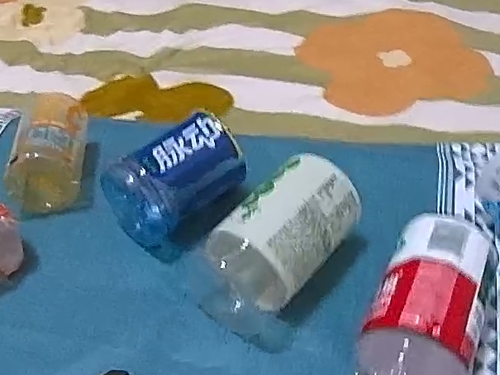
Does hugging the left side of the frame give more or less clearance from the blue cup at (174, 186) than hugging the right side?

less

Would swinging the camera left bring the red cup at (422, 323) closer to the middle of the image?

no

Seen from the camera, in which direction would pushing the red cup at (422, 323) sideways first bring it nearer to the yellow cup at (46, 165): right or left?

left

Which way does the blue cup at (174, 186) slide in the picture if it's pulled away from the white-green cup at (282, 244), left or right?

left

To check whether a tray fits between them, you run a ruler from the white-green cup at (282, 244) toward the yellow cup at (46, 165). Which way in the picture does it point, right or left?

left

